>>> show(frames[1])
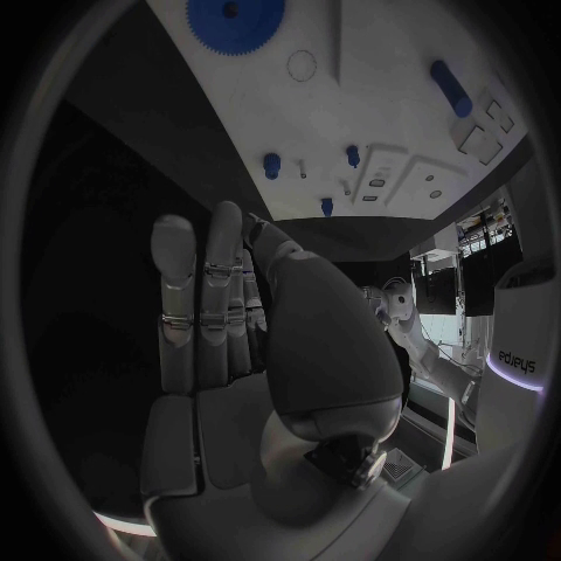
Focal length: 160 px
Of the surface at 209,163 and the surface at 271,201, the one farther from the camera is the surface at 271,201.
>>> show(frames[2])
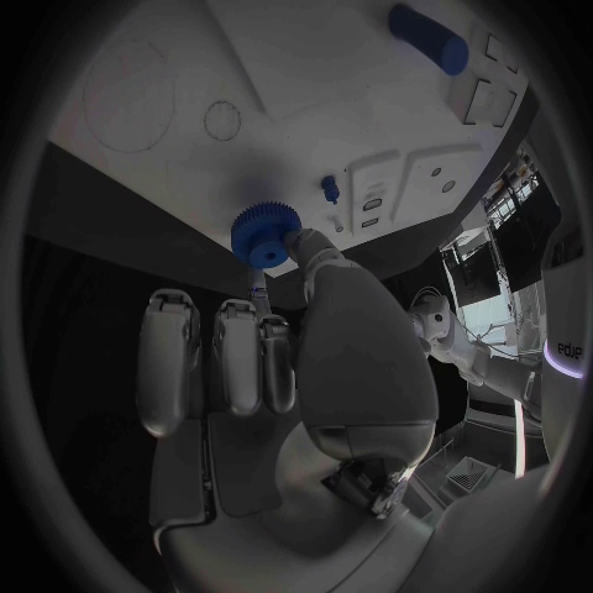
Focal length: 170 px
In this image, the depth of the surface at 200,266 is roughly 22cm.
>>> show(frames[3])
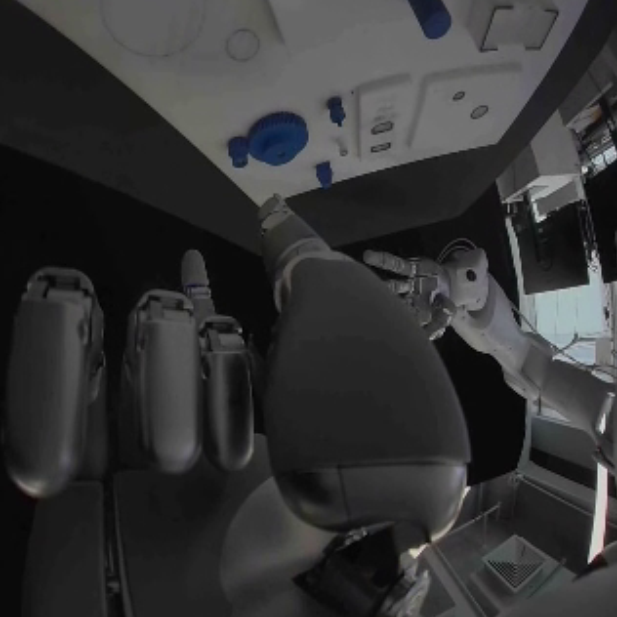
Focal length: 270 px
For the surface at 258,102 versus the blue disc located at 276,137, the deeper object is the blue disc located at 276,137.
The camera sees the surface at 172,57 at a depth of 12cm.
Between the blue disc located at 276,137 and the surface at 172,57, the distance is 11cm.
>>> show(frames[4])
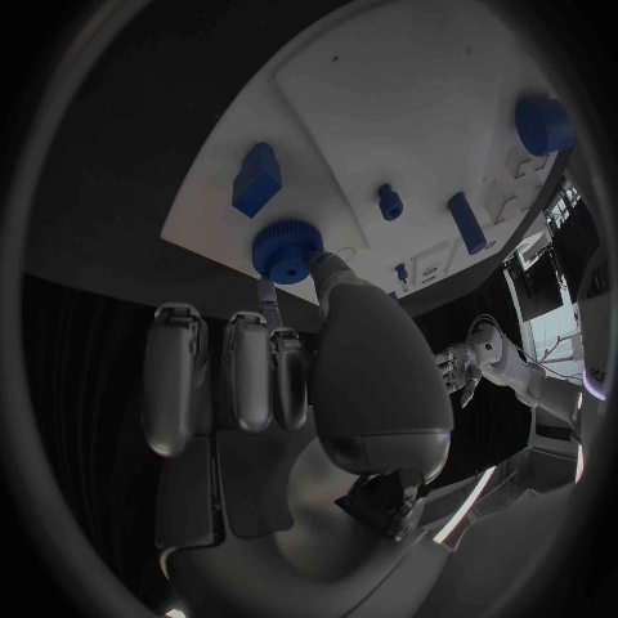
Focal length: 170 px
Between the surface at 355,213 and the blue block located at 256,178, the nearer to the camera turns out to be the blue block located at 256,178.
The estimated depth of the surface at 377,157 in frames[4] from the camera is 7cm.
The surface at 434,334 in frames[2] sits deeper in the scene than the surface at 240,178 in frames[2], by 18cm.
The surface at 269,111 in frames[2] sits 7cm from the camera.
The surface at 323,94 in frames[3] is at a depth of 20cm.
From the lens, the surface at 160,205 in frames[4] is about 8cm away.
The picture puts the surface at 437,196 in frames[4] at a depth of 9cm.
